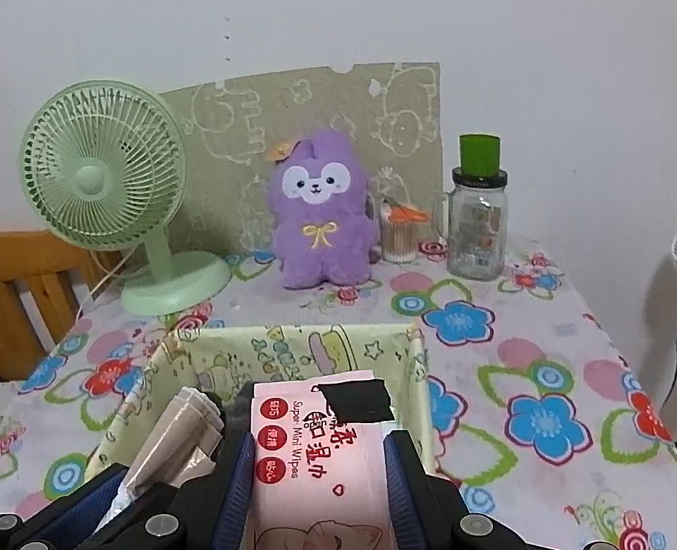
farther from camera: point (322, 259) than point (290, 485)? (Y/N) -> Y
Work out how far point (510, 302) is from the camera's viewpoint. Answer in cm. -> 50.8 cm
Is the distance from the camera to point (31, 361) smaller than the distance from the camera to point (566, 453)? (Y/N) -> N
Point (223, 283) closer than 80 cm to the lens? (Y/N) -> Y
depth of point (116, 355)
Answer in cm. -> 47.8 cm
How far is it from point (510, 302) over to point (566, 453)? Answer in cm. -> 23.8 cm
